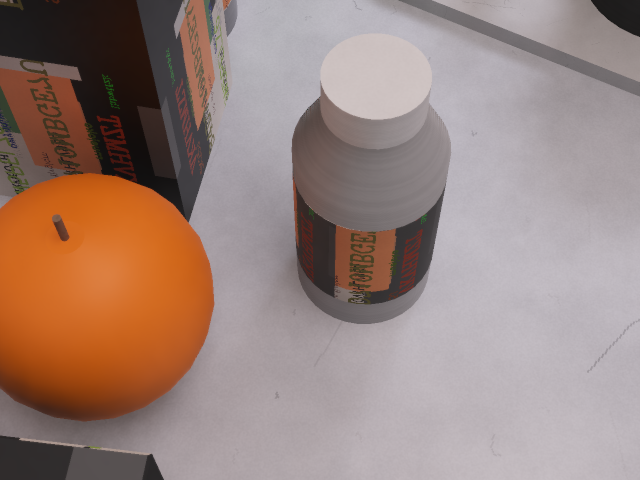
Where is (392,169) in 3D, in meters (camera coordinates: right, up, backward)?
(0.020, 0.019, -0.271)

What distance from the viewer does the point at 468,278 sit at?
0.347 m

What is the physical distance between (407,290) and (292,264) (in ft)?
0.153

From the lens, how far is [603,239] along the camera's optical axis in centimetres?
35.5

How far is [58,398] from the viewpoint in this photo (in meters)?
0.279

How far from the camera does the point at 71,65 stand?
290mm

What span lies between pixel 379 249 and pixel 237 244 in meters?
0.077

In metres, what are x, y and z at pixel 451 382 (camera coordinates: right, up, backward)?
(0.044, -0.048, -0.327)

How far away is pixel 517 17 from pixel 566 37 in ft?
0.071

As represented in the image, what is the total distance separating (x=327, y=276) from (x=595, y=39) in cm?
16.3

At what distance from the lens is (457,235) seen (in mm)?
356

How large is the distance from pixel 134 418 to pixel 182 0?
135 millimetres

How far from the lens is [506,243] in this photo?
13.96 inches

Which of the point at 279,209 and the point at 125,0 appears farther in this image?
the point at 279,209

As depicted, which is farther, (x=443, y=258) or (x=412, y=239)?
(x=443, y=258)

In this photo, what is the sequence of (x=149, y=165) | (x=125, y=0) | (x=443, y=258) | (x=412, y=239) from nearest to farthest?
1. (x=125, y=0)
2. (x=412, y=239)
3. (x=149, y=165)
4. (x=443, y=258)

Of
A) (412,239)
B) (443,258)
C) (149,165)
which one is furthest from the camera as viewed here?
(443,258)

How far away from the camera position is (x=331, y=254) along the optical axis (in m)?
0.303

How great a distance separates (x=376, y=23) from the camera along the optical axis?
410mm

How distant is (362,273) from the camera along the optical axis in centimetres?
30.7

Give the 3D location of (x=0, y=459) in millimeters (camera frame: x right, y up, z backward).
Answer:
(-77, -53, -237)

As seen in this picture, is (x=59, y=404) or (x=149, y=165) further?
(x=149, y=165)

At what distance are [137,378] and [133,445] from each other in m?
0.045
